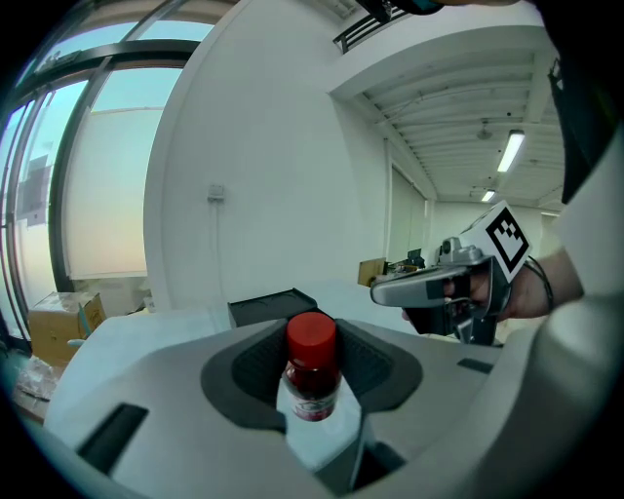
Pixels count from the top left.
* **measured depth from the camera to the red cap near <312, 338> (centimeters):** 9.1
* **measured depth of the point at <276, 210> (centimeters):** 88.3
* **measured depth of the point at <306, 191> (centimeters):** 100.5
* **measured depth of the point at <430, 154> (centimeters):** 205.7
